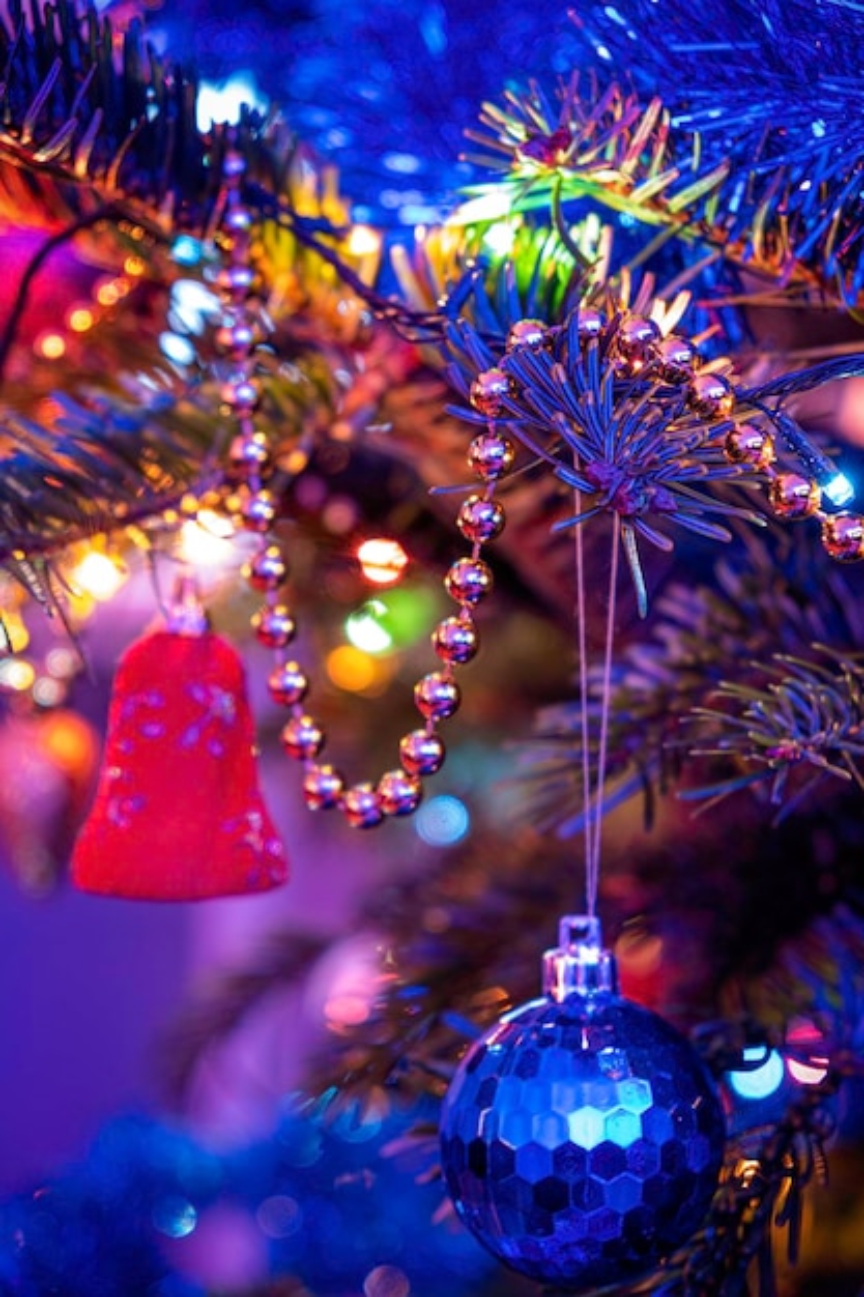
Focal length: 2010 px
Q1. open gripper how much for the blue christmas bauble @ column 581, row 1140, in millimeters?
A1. A grasp on the blue christmas bauble @ column 581, row 1140 requires a jaw opening of about 59 millimeters.

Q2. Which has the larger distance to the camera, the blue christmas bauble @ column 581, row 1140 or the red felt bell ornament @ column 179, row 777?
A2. Between the blue christmas bauble @ column 581, row 1140 and the red felt bell ornament @ column 179, row 777, the greater distance from the camera belongs to the red felt bell ornament.

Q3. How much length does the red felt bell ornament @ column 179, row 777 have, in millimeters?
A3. Physically, the red felt bell ornament @ column 179, row 777 is about 69 millimeters in length.

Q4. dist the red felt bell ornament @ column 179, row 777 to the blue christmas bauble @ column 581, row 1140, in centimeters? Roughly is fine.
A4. Straight-line distance, the red felt bell ornament @ column 179, row 777 to the blue christmas bauble @ column 581, row 1140: 13 centimeters.

